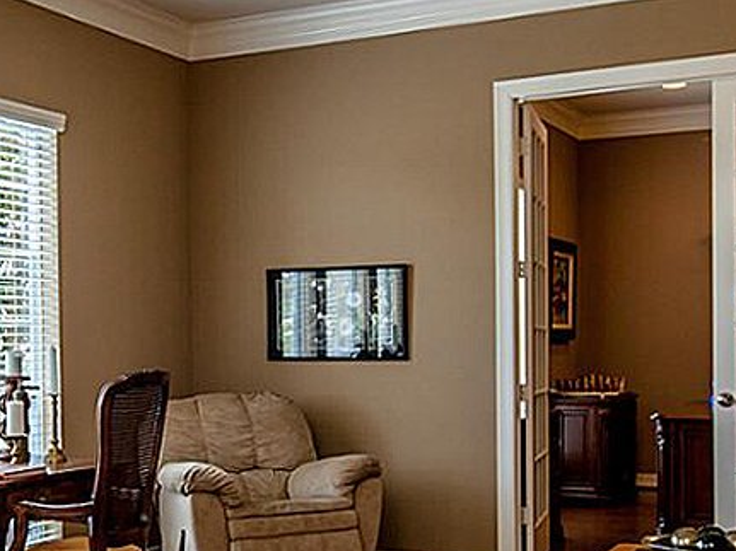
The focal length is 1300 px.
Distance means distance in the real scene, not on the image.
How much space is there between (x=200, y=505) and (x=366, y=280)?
1.73 meters

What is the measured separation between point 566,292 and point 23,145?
5530mm

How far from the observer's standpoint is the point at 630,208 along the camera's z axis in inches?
425

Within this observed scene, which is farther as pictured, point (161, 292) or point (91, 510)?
point (161, 292)

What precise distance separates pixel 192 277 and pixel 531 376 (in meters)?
1.98

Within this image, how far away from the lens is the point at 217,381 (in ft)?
24.0

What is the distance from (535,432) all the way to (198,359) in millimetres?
1908

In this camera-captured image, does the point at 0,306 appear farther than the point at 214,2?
No

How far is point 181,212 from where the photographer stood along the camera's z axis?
736cm

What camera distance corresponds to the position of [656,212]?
1071 centimetres

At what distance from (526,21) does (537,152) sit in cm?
75

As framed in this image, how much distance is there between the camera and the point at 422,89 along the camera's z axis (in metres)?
6.87

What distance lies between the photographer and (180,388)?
728 cm

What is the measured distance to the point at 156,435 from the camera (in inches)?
189

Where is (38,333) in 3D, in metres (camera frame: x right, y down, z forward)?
(-1.55, 0.27, 6.02)

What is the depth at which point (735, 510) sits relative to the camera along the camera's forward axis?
6.21 metres

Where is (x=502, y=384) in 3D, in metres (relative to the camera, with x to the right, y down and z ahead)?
(0.66, 0.55, 6.63)

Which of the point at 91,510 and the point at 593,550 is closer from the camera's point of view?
the point at 91,510

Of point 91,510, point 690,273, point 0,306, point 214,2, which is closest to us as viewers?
point 91,510

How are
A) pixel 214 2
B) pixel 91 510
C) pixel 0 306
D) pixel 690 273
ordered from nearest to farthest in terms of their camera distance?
pixel 91 510 → pixel 0 306 → pixel 214 2 → pixel 690 273

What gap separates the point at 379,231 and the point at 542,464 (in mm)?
1526

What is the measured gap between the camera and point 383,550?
6919 millimetres

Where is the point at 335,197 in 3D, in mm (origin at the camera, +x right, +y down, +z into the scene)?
(-182, -418, 7077)
